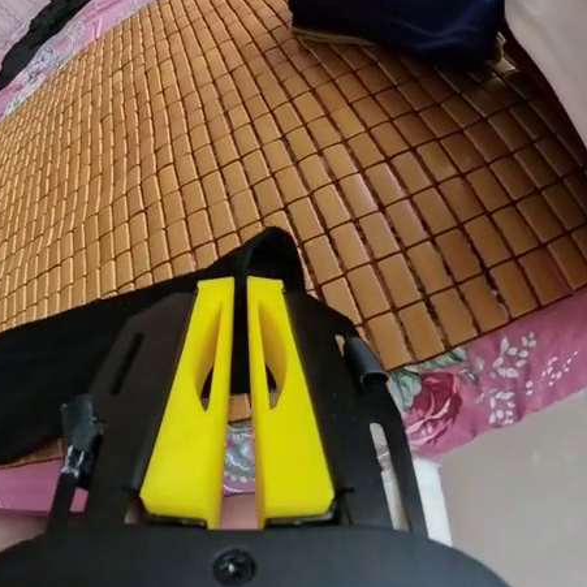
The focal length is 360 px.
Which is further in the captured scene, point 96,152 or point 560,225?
point 96,152

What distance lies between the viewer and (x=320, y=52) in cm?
41.5

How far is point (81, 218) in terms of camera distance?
0.47m

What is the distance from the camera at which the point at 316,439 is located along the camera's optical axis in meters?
0.07

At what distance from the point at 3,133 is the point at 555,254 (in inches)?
47.07

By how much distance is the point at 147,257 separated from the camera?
0.40 meters

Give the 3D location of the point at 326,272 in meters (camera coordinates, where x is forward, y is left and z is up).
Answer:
(0.325, -0.029, 0.018)

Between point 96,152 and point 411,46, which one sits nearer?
point 411,46

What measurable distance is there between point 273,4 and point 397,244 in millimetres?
486

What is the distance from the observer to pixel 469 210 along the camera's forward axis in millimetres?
302

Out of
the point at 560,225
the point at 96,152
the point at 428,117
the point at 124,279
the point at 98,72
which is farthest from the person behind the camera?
the point at 98,72

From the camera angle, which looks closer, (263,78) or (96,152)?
(263,78)

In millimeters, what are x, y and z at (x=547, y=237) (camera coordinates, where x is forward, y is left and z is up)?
(272, -219, 45)

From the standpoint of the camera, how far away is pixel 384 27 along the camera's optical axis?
1.038 feet

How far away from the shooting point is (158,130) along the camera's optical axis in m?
0.47

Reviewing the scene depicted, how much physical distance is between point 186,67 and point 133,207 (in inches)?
10.71

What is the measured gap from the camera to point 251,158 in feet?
1.29

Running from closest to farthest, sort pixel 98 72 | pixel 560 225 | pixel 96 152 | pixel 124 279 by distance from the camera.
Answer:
pixel 560 225 < pixel 124 279 < pixel 96 152 < pixel 98 72

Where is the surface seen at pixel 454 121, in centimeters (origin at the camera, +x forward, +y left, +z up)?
(33.1, -16.9, 17.0)

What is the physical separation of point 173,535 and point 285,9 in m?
0.66

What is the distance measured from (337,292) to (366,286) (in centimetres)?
2.5

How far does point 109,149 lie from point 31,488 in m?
0.53

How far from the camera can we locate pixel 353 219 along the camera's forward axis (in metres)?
0.33
